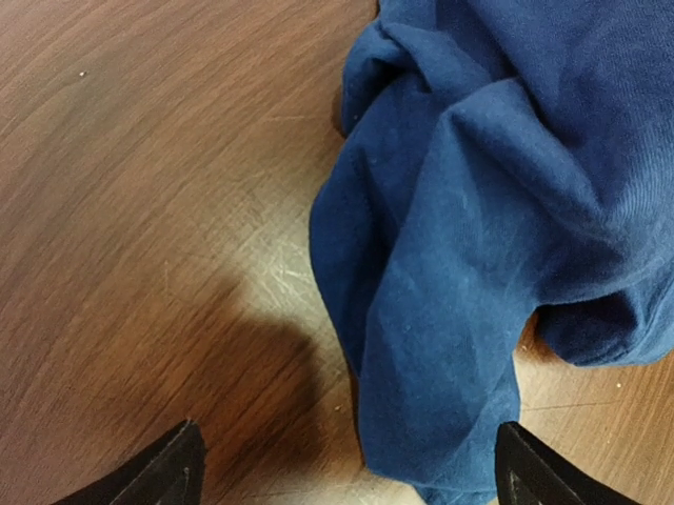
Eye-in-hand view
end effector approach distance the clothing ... 0.5 cm
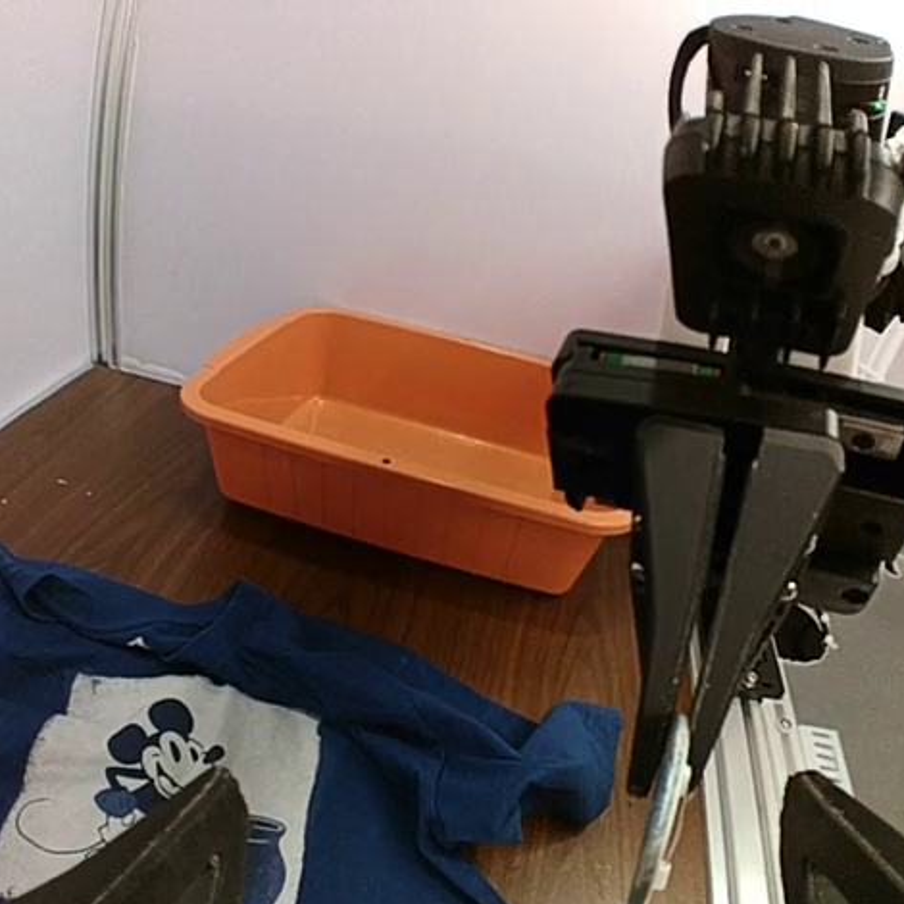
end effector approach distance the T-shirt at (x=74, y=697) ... 17.9 cm
